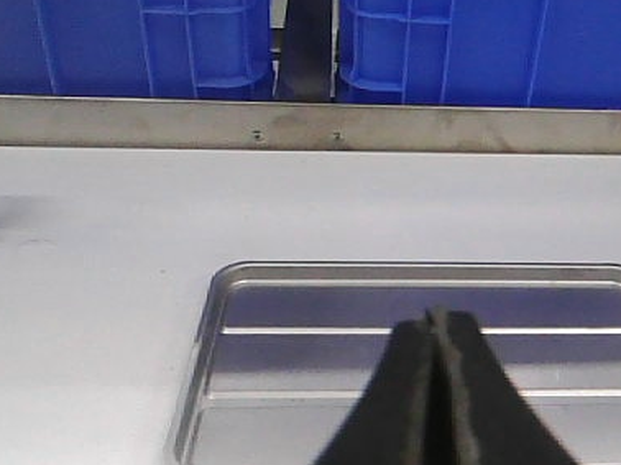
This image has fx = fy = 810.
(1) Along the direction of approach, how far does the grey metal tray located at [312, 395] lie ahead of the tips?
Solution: 20.4cm
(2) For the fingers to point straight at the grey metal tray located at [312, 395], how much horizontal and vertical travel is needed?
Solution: left 5.3cm and down 15.6cm
